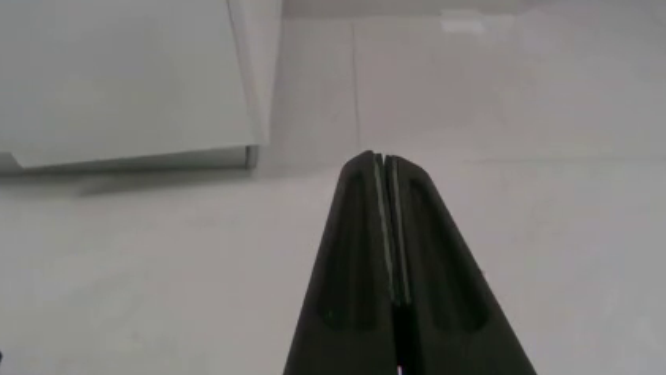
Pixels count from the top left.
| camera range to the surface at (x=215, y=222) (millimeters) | 900 |
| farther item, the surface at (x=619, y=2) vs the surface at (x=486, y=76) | surface at (x=619, y=2) |
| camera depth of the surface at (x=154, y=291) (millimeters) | 813 |
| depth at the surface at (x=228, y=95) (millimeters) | 801 |
